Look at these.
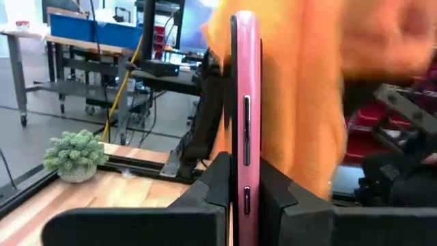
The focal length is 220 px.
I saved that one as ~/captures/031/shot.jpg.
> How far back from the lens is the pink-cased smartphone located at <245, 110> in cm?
8cm
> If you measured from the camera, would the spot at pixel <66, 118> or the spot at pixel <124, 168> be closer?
the spot at pixel <124, 168>
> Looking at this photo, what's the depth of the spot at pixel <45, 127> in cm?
286cm
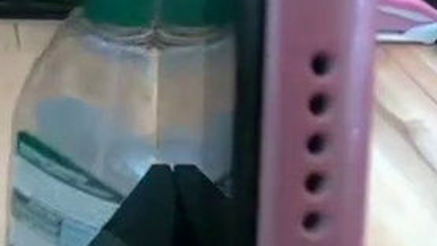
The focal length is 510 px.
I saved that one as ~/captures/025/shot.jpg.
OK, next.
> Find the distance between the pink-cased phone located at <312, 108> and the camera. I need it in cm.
5cm
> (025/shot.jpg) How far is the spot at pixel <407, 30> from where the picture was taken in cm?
74cm
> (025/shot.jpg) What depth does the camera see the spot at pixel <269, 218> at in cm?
5cm
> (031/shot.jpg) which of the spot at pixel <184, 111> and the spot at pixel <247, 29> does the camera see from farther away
the spot at pixel <184, 111>
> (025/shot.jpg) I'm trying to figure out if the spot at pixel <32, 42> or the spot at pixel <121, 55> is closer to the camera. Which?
the spot at pixel <121, 55>
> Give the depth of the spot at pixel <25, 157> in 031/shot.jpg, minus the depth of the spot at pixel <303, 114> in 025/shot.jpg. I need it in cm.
212cm
